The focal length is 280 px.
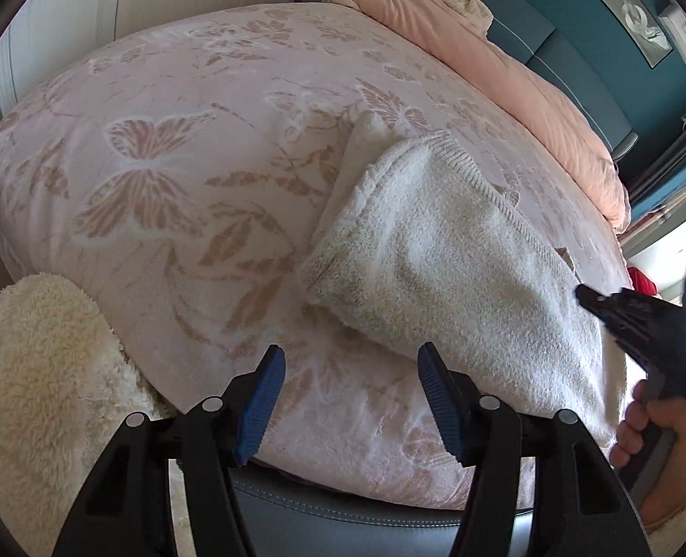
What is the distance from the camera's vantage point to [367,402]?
15.3 cm

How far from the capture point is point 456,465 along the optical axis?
0.532 ft

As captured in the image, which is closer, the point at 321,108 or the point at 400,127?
the point at 321,108

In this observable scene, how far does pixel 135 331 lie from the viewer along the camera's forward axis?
0.115 meters

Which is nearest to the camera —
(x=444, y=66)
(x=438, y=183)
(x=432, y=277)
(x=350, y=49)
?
(x=432, y=277)

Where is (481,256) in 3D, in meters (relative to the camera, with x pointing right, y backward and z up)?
(0.108, -0.202, 0.017)

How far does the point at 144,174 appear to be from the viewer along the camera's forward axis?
0.141 meters

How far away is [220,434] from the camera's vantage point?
6.5 centimetres

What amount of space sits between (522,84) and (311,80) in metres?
0.889

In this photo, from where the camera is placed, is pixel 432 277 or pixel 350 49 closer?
pixel 432 277

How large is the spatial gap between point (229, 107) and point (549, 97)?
4.624ft

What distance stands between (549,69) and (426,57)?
1275 mm

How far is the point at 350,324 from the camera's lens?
153 mm

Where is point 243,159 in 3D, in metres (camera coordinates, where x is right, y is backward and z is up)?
(-0.071, -0.180, 0.084)

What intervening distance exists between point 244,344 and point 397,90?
0.415 meters

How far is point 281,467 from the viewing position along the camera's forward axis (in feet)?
0.428

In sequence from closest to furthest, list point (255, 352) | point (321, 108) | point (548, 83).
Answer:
point (255, 352)
point (321, 108)
point (548, 83)

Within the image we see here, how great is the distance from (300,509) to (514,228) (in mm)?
301

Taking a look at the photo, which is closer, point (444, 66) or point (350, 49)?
point (350, 49)

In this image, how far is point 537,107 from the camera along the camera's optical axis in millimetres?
708

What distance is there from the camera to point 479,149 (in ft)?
1.307

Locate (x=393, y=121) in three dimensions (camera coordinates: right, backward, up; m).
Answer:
(0.060, -0.303, 0.190)

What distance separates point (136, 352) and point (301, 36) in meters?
0.483
